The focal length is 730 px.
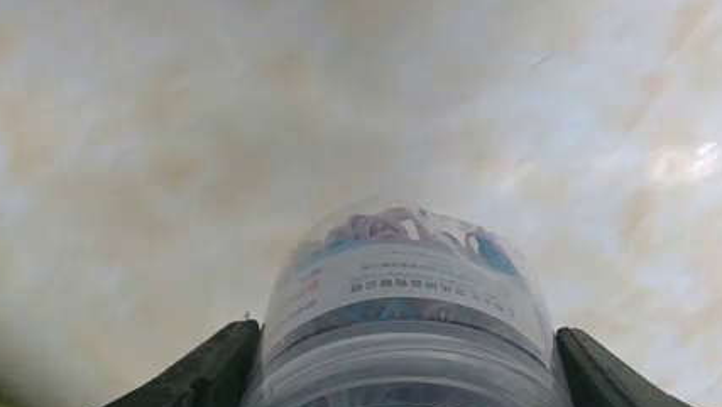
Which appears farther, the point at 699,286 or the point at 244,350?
the point at 699,286

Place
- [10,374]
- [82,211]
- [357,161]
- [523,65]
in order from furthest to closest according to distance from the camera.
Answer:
[10,374] → [82,211] → [357,161] → [523,65]

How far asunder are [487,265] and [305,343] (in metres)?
0.039

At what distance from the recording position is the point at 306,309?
123 millimetres

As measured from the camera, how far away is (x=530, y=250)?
23.3cm

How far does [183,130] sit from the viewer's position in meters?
0.225

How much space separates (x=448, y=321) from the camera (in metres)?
0.112

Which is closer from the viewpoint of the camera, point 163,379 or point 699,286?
point 163,379

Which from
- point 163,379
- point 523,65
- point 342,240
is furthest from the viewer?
point 523,65

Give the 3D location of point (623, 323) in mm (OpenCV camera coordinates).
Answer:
(90, 41, 242)

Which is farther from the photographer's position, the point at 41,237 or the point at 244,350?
the point at 41,237

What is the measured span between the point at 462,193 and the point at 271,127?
0.200 feet

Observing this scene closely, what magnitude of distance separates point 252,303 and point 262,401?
0.148 meters

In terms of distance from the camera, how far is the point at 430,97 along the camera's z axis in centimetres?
21.0

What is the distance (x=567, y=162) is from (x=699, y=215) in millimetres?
45

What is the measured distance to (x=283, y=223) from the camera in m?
0.238

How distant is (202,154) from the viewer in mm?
229

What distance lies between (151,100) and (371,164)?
6.7 centimetres

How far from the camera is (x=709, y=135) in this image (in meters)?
0.205

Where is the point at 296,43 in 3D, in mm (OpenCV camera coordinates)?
(-17, -44, 206)

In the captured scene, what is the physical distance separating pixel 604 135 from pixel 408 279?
0.112m

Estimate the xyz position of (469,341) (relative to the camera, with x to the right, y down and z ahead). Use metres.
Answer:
(0.016, 0.021, 0.109)

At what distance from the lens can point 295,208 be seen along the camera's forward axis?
235 millimetres
